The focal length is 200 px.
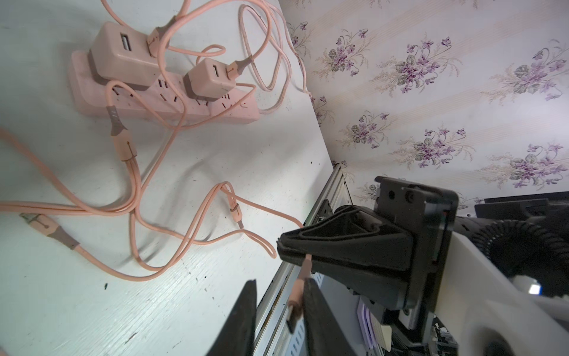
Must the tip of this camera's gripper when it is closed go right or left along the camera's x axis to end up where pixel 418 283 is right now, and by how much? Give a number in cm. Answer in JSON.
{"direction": "right", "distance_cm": 8.6}

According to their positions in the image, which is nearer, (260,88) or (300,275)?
(300,275)

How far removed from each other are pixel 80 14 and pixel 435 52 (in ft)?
2.319

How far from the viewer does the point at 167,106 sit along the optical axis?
0.216 metres

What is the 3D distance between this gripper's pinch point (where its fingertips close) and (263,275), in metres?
0.257

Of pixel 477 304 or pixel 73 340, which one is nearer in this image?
pixel 477 304

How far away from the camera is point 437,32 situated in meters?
0.511

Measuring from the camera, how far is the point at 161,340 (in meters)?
0.197

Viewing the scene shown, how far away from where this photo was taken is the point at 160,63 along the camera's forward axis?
0.157m

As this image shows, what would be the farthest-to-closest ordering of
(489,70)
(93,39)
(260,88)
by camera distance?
(489,70) > (260,88) > (93,39)

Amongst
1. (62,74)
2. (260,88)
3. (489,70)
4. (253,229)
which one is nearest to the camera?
(62,74)

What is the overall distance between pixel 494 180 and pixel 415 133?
249 mm

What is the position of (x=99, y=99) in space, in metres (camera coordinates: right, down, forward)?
(-0.155, -0.061, 0.170)

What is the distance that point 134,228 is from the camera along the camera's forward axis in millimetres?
194

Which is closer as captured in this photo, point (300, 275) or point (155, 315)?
point (300, 275)

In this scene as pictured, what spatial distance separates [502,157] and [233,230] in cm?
74.2

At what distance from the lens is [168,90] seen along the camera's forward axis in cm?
22.0

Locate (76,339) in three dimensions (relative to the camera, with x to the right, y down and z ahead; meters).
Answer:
(-0.156, 0.117, 0.152)

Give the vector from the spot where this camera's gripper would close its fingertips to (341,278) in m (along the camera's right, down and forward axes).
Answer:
(0.038, 0.011, 0.033)

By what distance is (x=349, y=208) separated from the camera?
0.176 metres

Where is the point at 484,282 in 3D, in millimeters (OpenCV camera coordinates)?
(98, 48, 95)

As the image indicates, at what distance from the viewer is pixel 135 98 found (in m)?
0.190

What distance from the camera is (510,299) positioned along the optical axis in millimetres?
80

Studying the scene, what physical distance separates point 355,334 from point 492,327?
66.1 cm

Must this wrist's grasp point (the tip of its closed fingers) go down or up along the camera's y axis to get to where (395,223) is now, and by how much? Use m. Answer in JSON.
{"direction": "up", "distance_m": 0.019}

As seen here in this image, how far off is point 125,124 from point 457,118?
2.468ft

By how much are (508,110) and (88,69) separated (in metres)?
0.822
